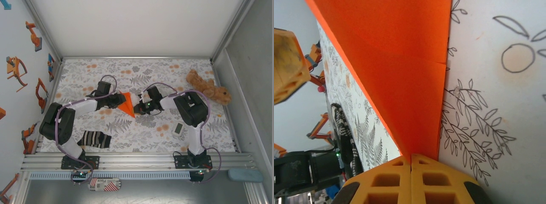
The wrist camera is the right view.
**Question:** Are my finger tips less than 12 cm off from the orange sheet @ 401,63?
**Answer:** Yes.

